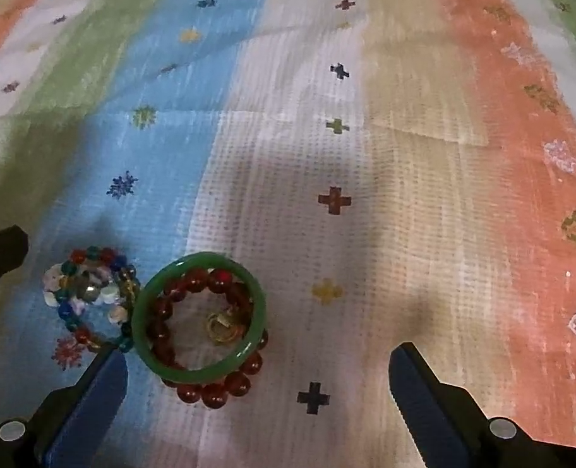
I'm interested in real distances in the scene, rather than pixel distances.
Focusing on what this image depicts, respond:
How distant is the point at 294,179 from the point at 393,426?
0.505 ft

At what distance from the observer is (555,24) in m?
0.355

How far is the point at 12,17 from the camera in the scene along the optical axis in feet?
1.249

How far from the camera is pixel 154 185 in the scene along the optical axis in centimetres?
24.3

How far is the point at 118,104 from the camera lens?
27.9 centimetres

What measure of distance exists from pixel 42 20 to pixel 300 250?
0.442 m

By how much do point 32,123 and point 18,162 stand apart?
0.143 ft

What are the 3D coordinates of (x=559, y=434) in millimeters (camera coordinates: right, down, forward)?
(163, 114, 164)

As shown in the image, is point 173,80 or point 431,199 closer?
point 431,199

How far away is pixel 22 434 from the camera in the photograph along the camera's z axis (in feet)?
0.206

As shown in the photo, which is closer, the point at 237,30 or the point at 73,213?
the point at 73,213

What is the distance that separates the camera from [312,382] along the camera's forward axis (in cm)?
18.5

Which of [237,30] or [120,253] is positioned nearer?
[120,253]

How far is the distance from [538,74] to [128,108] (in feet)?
1.236

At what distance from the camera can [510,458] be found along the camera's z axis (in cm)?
6.4

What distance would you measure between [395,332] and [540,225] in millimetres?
134

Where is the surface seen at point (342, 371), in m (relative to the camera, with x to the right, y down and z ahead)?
(0.028, 0.069, 0.187)

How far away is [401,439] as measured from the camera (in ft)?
0.555

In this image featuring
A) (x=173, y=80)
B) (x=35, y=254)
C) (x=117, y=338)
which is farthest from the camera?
(x=173, y=80)

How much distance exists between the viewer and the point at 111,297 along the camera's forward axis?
0.204 metres

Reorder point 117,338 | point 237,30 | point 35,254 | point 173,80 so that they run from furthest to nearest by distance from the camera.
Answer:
point 237,30, point 173,80, point 35,254, point 117,338

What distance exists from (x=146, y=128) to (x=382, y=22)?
0.768ft

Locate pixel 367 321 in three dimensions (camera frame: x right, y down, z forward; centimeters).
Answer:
(4.2, 4.6, 19.8)
